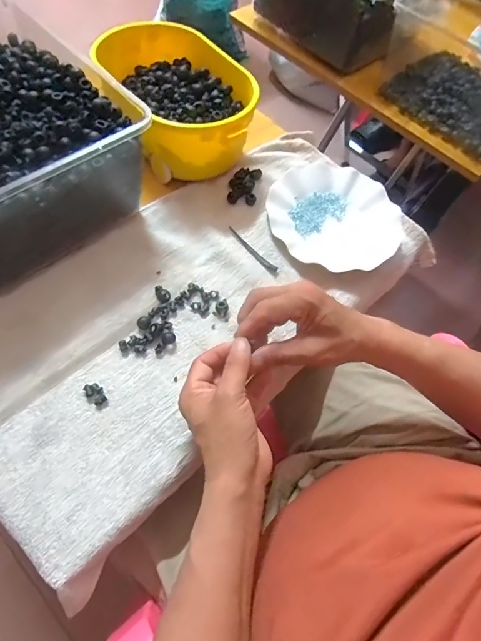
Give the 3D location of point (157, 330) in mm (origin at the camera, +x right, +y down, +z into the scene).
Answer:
(-94, 12, 438)

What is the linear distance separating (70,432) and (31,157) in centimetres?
28.2

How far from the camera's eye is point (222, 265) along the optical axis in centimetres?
49.3

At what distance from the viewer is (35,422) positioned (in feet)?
1.263

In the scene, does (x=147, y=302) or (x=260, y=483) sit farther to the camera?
(x=147, y=302)

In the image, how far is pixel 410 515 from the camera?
29.9 cm

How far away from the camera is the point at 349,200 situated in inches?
22.19

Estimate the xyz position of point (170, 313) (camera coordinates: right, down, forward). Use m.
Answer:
(-0.081, -0.008, 0.453)

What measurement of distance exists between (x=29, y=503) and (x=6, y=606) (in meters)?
0.575

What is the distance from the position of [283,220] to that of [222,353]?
0.777ft

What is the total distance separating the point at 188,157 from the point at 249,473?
1.296 ft

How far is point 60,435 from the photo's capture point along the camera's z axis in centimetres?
38.2

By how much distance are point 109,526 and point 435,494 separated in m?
0.279

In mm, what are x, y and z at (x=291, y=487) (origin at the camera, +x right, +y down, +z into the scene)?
(58, 192, 448)

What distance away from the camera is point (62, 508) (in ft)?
1.159

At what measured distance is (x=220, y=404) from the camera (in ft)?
1.076

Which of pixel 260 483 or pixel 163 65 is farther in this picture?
pixel 163 65

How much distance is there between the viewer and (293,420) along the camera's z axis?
58.7 cm

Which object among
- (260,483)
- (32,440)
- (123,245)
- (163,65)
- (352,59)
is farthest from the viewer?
(352,59)

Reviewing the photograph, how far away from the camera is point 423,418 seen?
455mm

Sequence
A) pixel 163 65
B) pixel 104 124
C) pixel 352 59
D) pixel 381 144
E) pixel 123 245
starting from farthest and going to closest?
pixel 381 144 > pixel 352 59 > pixel 163 65 > pixel 123 245 > pixel 104 124

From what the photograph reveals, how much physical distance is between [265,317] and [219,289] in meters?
0.134

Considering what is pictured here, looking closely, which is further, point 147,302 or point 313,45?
point 313,45
